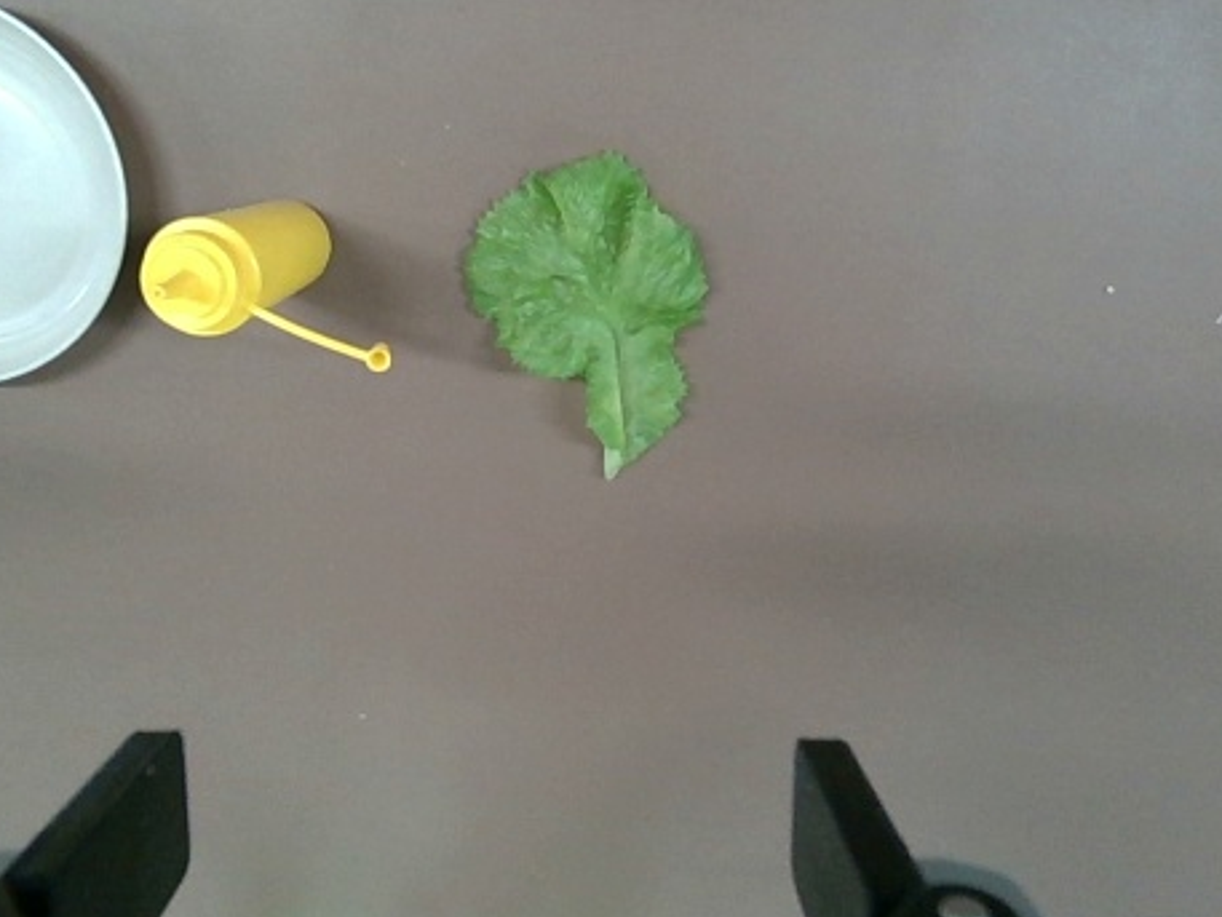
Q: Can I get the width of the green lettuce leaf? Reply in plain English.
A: Measured across, the green lettuce leaf comes to 0.109 m.
